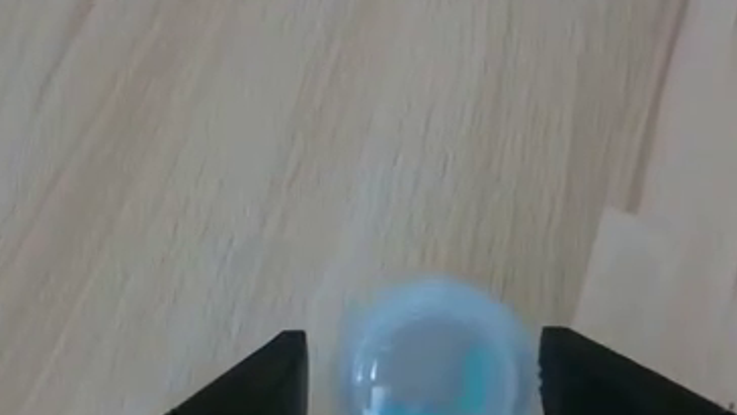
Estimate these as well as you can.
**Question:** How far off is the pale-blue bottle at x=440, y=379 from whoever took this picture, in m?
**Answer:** 0.150 metres

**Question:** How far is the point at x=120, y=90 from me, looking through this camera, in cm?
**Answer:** 17.1 centimetres

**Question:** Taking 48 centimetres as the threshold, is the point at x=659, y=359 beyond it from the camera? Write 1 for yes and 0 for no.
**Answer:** 0

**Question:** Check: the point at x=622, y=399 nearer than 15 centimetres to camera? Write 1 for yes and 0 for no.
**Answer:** 1

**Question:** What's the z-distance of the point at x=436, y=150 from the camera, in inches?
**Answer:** 6.4 inches

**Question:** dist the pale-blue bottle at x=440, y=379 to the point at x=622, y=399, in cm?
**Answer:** 7.6 centimetres

